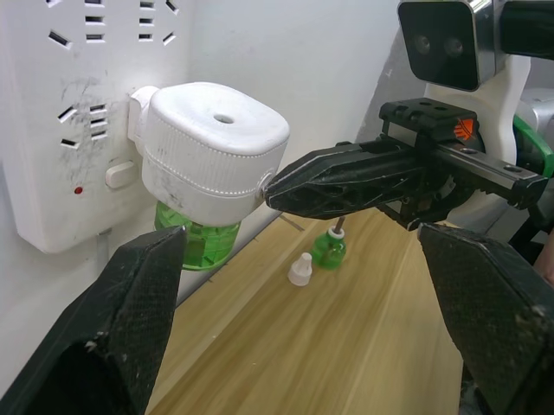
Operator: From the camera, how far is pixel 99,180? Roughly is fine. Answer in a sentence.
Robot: The depth of pixel 99,180 is 17cm.
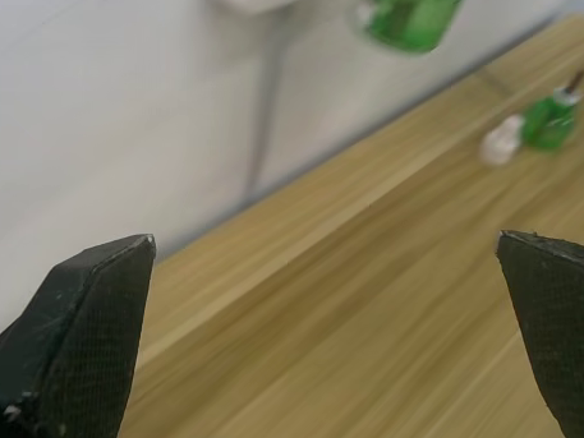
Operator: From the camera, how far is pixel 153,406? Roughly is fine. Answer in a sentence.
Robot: The depth of pixel 153,406 is 29cm.
